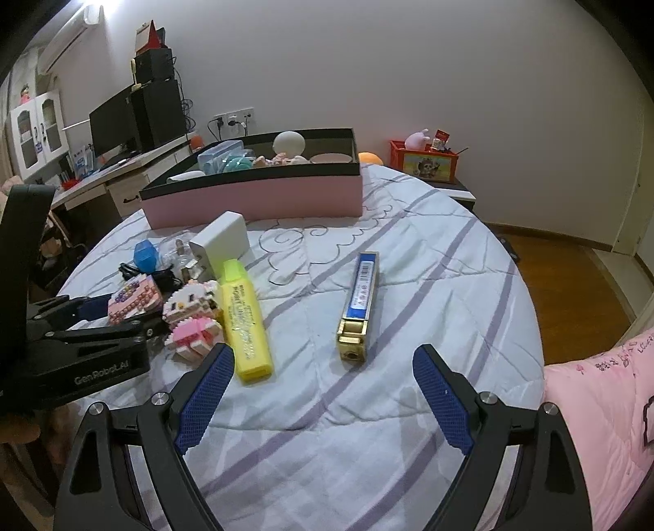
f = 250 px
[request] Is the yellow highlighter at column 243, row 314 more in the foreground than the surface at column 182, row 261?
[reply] yes
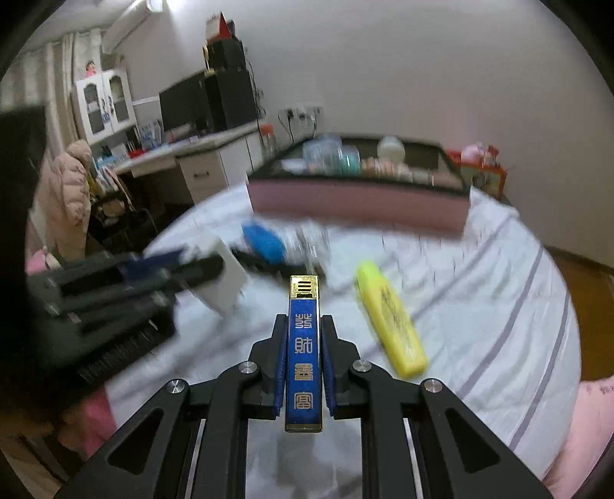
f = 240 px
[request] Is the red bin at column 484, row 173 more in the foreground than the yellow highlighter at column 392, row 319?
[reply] no
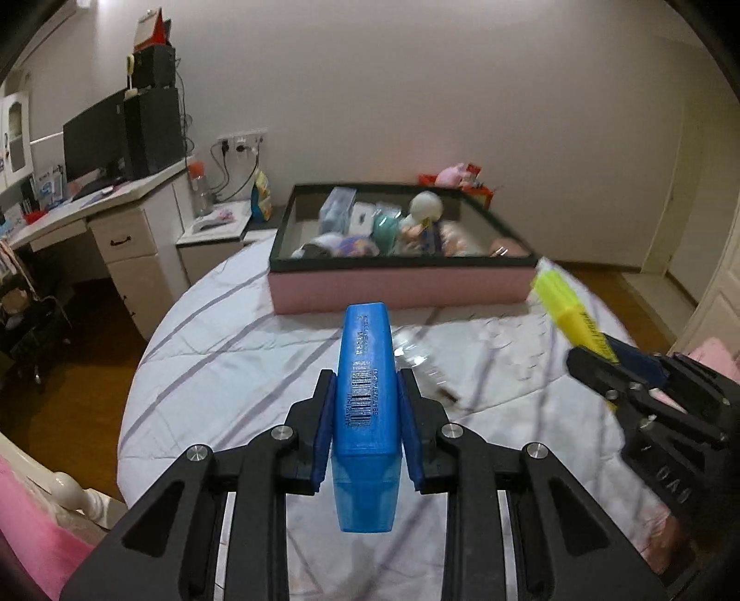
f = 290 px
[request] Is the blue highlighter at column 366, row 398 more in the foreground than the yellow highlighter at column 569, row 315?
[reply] yes
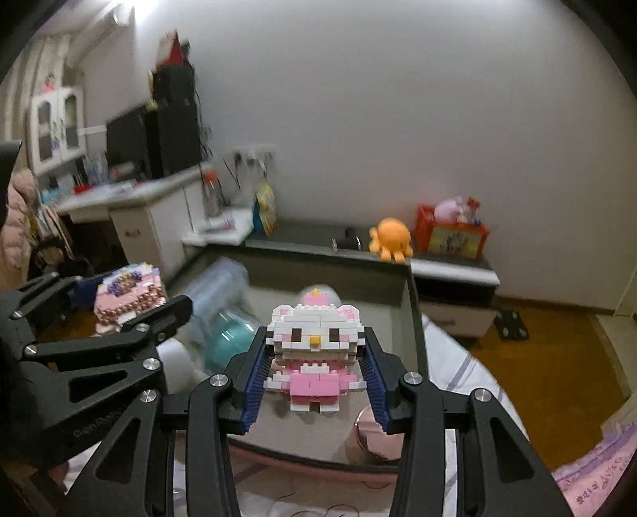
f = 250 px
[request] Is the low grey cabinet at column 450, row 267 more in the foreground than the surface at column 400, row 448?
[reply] no
